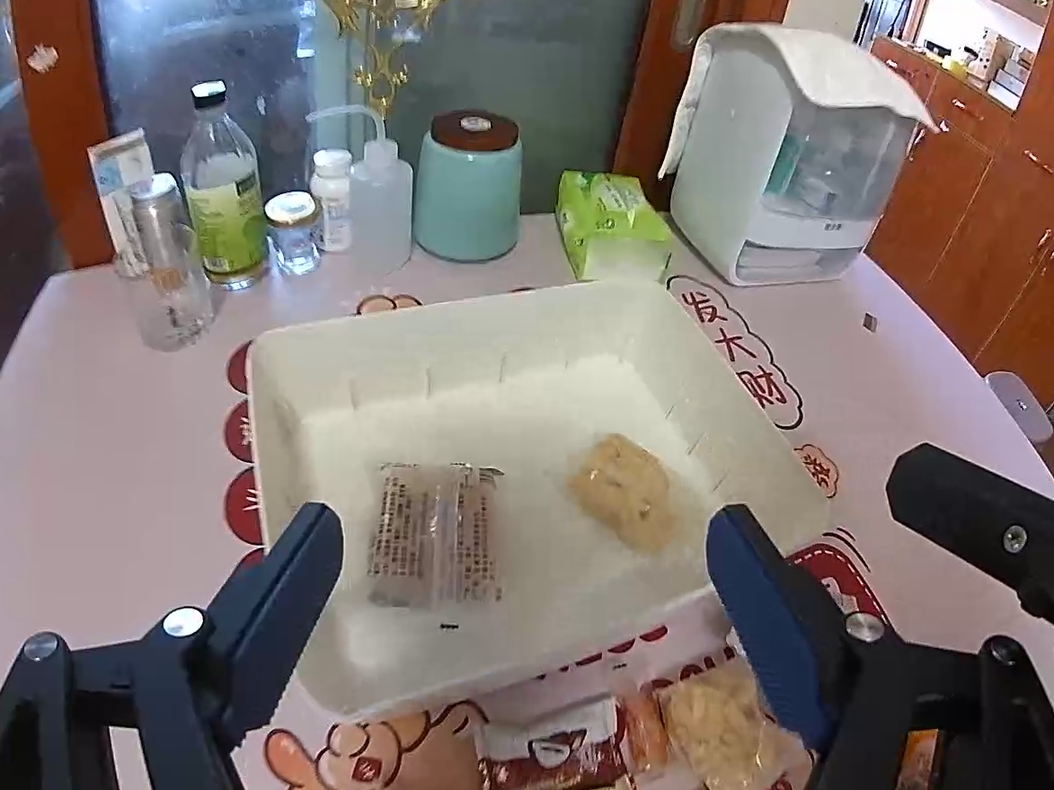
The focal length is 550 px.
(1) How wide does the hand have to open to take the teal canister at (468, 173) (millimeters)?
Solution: 102
